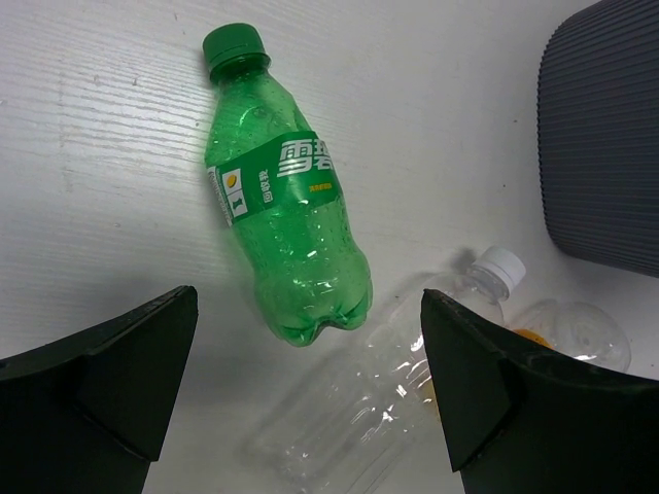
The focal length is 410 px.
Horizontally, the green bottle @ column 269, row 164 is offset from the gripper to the left.
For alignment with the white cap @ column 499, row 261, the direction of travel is right.
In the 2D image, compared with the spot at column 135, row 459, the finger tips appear higher.
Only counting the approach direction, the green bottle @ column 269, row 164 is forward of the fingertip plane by 63 millimetres.
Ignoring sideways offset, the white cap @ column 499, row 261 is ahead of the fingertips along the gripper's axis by 79 millimetres.
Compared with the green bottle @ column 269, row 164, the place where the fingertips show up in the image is lower.
